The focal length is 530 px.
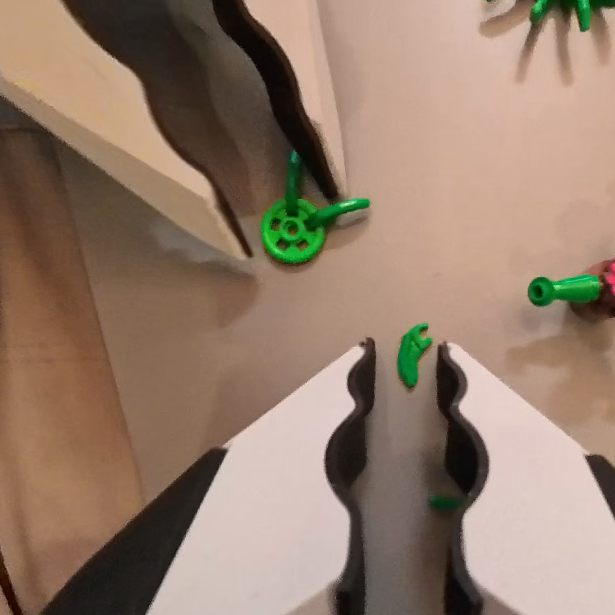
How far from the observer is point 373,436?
15.7cm

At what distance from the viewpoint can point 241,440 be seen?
98 millimetres

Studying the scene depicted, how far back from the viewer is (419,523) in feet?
0.494

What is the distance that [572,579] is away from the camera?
60 millimetres

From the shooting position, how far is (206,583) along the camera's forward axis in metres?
0.069

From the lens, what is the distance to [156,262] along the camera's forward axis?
179 mm

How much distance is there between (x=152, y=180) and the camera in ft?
0.452

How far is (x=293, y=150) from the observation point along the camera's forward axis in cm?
16.6
